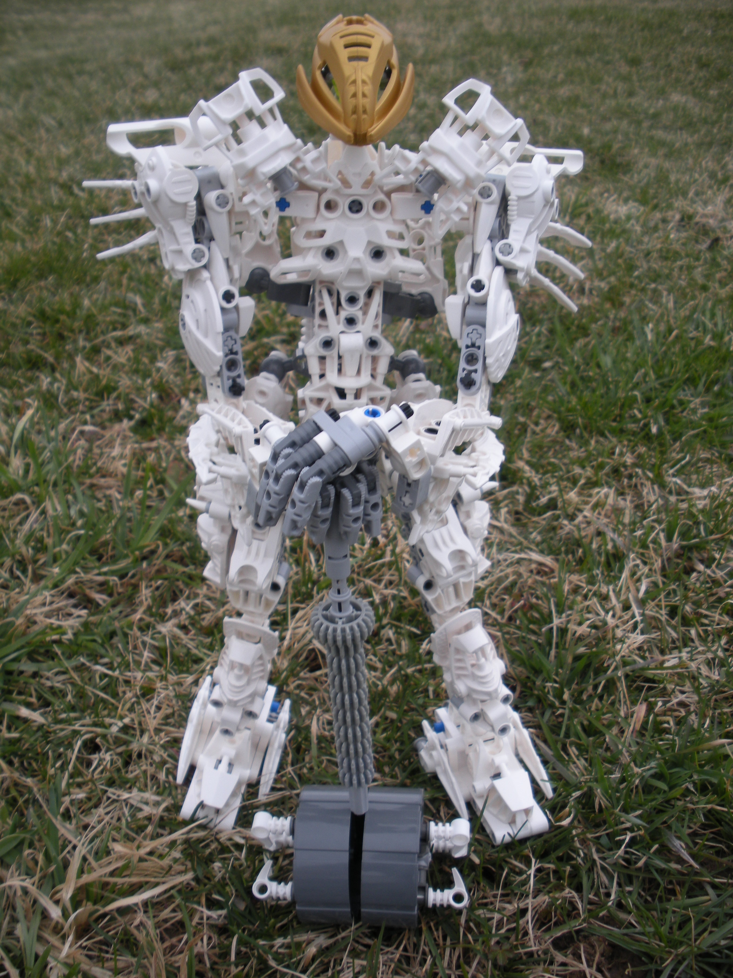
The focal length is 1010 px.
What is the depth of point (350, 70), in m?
0.295
